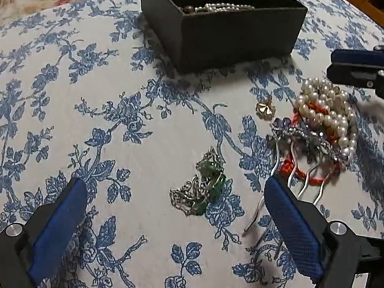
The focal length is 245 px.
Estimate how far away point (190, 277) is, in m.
0.106
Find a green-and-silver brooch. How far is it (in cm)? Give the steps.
Pixel: (202, 185)
Edge pixels: (193, 177), (217, 199)
Size in the image = sqrt((217 - 193)**2 + (199 - 177)**2) = 33 px
Physical size ~ 1.9 cm
Distance = focal length * physical size / size in the image = 245 * 1.9 / 33 = 14.1 cm
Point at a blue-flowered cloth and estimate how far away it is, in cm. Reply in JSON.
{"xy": [26, 97], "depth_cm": 18.3}
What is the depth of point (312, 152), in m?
0.157
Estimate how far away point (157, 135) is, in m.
0.164
